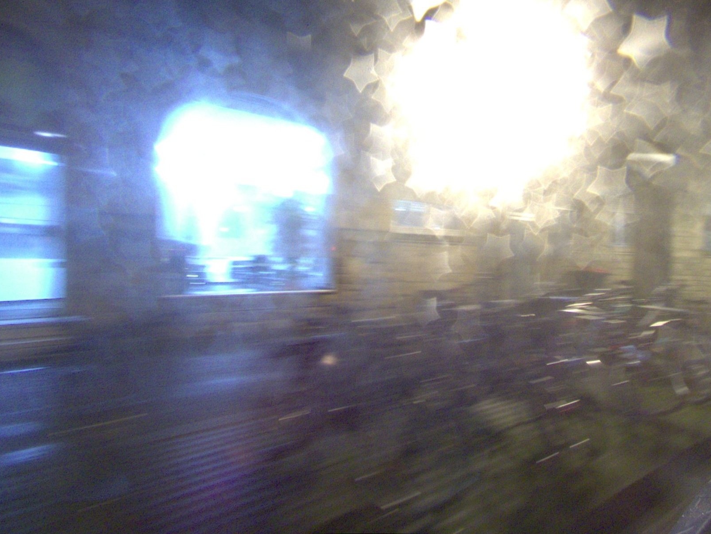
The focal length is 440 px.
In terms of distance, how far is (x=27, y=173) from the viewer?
5521 millimetres

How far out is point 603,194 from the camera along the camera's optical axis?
11.5 m

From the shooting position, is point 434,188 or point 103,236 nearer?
point 103,236

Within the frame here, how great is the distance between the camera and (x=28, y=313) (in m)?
5.72

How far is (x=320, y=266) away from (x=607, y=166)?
810 cm

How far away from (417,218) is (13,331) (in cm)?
676

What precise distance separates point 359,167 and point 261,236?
7.50 ft

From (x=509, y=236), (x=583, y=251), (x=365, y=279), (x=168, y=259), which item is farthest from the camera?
(x=583, y=251)

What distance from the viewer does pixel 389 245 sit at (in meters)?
8.44

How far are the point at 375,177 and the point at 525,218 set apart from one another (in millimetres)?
4504

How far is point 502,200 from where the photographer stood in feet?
32.2

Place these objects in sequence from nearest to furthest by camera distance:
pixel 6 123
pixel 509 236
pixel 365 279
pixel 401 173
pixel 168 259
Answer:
pixel 6 123 → pixel 168 259 → pixel 365 279 → pixel 401 173 → pixel 509 236

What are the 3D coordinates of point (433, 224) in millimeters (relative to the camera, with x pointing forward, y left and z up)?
(9357, -1682, 859)

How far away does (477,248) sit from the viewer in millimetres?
9524

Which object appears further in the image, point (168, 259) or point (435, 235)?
point (435, 235)

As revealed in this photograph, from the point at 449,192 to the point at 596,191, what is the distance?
4.94 m

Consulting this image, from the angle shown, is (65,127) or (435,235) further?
(435,235)

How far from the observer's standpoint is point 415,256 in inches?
345

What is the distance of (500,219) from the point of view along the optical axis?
9893 mm

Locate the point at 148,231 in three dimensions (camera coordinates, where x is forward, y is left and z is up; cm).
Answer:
(614, 283, 46)

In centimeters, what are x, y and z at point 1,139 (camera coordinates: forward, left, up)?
(531, 415, 143)

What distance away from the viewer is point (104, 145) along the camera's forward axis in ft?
19.0

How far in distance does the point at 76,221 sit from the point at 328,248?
12.4 ft
